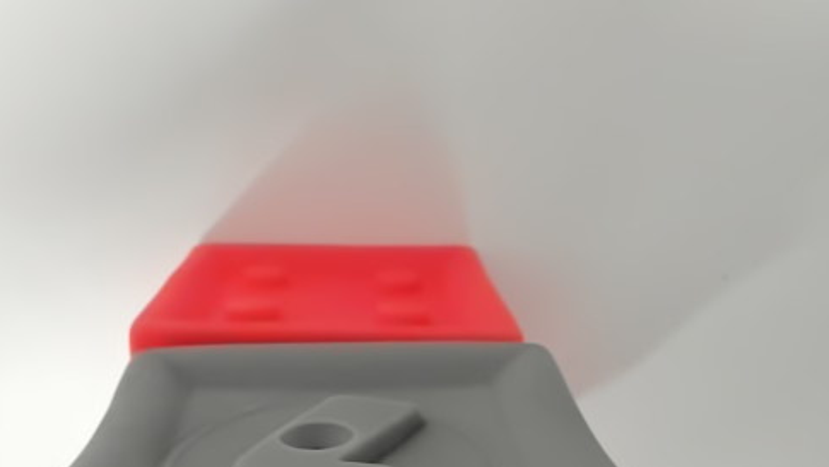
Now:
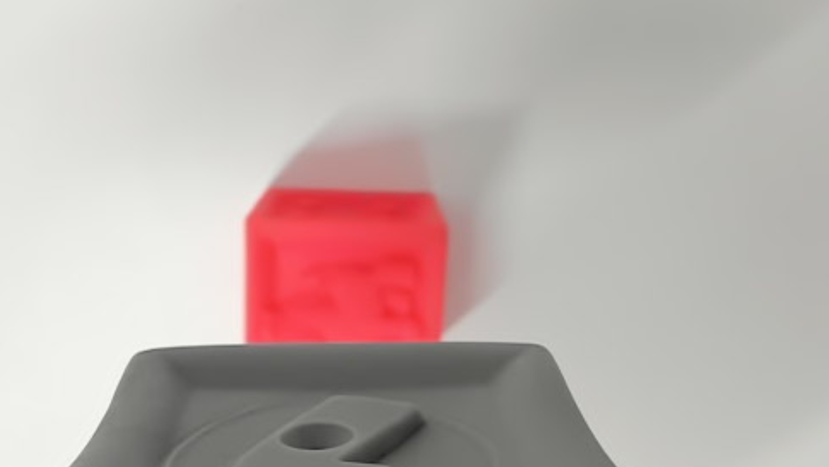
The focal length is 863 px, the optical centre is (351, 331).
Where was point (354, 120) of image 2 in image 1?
[343, 128]
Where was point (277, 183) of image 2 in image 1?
[218, 234]
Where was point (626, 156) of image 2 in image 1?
[799, 180]
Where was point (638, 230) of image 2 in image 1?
[813, 299]
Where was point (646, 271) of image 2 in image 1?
[825, 364]
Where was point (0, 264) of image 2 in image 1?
out of view
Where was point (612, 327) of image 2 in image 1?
[765, 452]
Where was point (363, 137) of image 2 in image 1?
[358, 156]
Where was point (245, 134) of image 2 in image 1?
[161, 154]
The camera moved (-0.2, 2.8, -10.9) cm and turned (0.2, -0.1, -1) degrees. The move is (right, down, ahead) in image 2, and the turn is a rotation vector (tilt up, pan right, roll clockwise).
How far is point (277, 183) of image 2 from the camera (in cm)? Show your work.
Same point in image 1: (218, 234)
Lens distortion: small
Corrected for the turn = (218, 234) rotated by (-0.2, 0.1, 1) degrees = (221, 235)
Parallax in x = 221 − 277 = -56 px
Pixels from centre = 221 − 351 = -130 px
Depth = (focal length × move right − pixels from centre × move ahead) / parallax = (863 × (-0.2) − (-130) × (-10.9)) / (-56) = (-172.6 − 1417) / (-56) = -1589.6 / (-56) = 28.4 cm
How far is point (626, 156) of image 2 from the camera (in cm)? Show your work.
Same point in image 1: (799, 180)
Lens distortion: small
Corrected for the turn = (799, 180) rotated by (-0.2, 0.1, 1) degrees = (803, 191)
Parallax in x = 803 − 626 = 177 px
Pixels from centre = 803 − 351 = 452 px
Depth = (focal length × move right − pixels from centre × move ahead) / parallax = (863 × (-0.2) − 452 × (-10.9)) / 177 = (-172.6 − (-4926.8)) / 177 = 4754.2 / 177 = 26.9 cm
